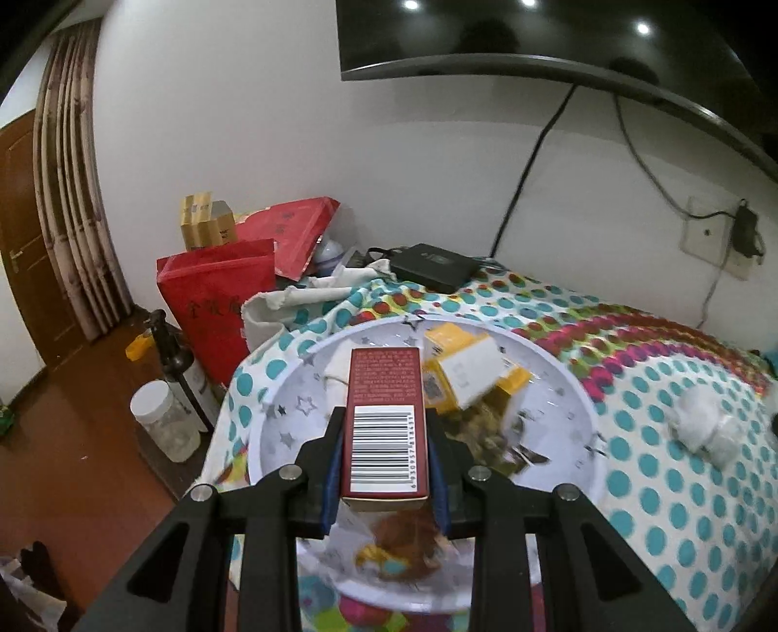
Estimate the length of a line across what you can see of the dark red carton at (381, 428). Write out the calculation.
Real size ≈ 2.9 cm
Edges: (343, 428), (426, 428)
Size in the image = 426 − 343 = 83 px
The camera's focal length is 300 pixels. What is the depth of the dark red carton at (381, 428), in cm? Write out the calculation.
Depth = focal length × real size / size in the image = 300 × 2.9 / 83 = 10.5 cm
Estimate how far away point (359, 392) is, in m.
0.113
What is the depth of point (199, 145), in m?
0.588
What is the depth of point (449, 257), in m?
0.434
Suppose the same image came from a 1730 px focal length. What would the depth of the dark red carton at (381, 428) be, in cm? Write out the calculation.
Depth = focal length × real size / size in the image = 1730 × 2.9 / 83 = 60.4 cm
